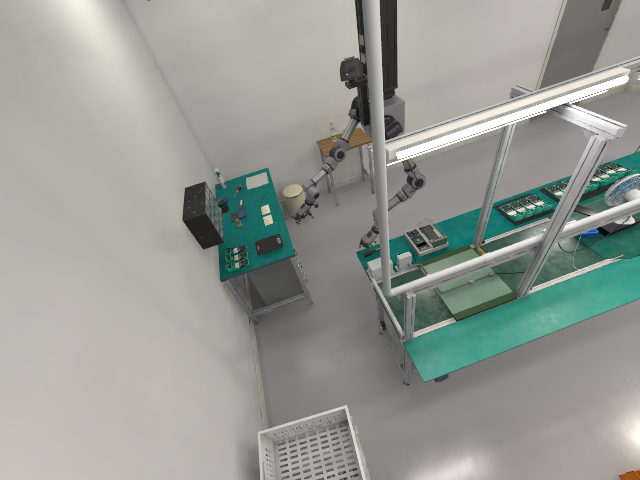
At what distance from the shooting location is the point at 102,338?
94.1 cm

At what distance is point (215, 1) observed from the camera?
2.46 meters

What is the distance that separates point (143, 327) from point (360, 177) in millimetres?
3346

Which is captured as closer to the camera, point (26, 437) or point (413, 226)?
point (26, 437)

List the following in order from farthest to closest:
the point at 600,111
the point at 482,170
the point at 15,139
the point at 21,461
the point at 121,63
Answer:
1. the point at 600,111
2. the point at 482,170
3. the point at 121,63
4. the point at 15,139
5. the point at 21,461

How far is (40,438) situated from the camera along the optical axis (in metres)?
0.66

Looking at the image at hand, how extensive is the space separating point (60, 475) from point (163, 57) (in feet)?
9.78

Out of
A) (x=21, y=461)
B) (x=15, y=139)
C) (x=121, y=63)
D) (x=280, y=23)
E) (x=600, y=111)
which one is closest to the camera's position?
(x=21, y=461)

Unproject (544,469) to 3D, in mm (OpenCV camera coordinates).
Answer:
(1330, 1359, 1758)

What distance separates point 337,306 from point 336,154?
56.57 inches

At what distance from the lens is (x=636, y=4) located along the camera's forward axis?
3504 mm

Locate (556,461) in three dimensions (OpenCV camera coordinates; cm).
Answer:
(141.1, 132.2, 177.1)

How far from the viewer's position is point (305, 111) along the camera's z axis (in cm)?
325.5

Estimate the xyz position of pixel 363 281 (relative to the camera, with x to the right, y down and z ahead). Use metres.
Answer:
(0.427, 0.408, 2.916)

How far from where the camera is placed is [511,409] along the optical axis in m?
1.99

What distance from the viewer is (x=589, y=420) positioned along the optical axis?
1.87m

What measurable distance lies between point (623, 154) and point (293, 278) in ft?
13.25

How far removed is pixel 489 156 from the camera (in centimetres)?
387.2

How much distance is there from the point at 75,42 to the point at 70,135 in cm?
63.5

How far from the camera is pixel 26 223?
815 millimetres

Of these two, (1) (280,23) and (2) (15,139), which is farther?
(1) (280,23)

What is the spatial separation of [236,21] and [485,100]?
121.83 inches

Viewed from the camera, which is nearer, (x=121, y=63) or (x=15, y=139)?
(x=15, y=139)
